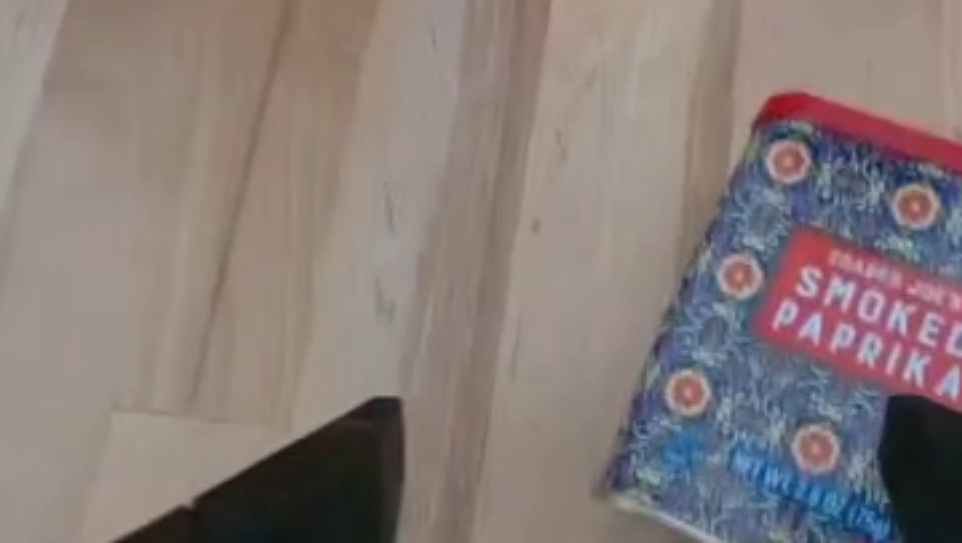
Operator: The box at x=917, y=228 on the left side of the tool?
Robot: no
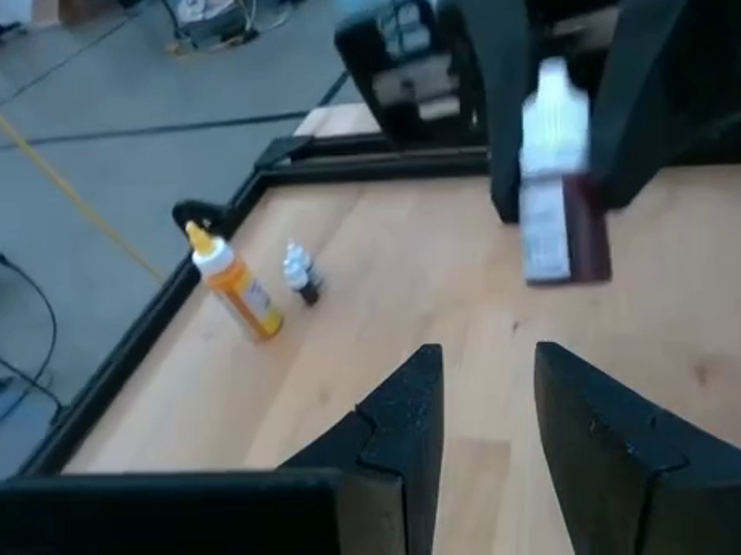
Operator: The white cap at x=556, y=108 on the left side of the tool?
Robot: no
